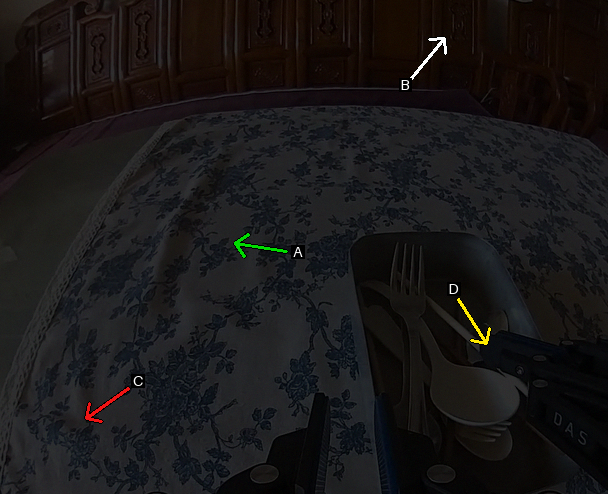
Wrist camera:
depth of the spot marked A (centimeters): 37.3
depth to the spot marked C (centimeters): 22.6
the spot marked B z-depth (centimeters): 113.7
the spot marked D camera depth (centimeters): 18.7
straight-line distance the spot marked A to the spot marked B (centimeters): 124.5
